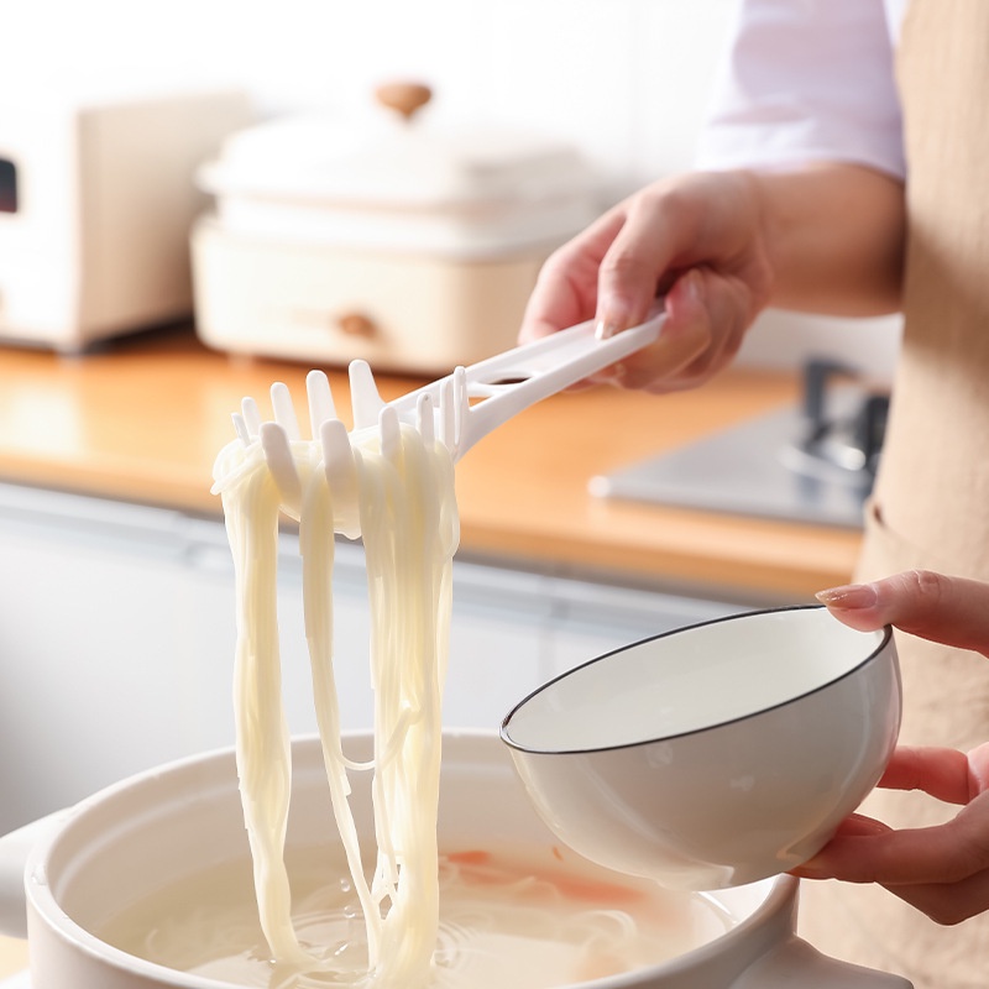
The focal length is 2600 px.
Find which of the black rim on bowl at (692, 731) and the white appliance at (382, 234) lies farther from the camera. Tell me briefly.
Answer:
It would be the white appliance.
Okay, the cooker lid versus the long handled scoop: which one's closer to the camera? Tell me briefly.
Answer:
The long handled scoop is closer to the camera.
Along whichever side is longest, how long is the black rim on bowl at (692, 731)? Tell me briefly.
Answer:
Around 119 millimetres long.
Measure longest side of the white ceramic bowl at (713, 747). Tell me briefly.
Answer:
About 112 millimetres.
